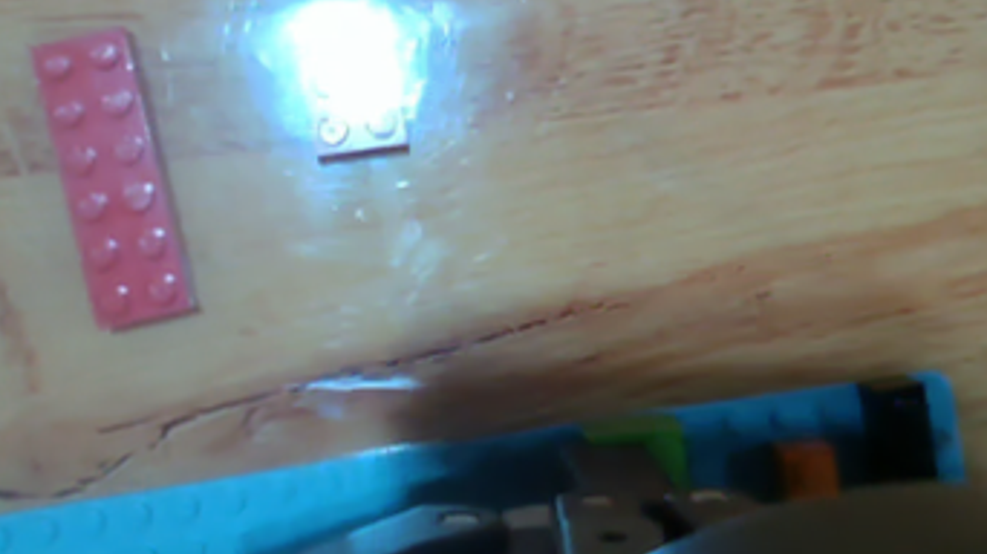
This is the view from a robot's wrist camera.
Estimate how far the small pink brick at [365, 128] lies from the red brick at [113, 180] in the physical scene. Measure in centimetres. About 4.3 centimetres.
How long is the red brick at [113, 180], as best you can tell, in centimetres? About 4.9 centimetres.
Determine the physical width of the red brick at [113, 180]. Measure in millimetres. About 17 millimetres.
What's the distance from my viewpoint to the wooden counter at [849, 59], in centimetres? About 22.7 centimetres.
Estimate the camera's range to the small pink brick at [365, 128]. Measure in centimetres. About 22.2 centimetres.
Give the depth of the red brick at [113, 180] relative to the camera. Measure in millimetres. About 217 millimetres.
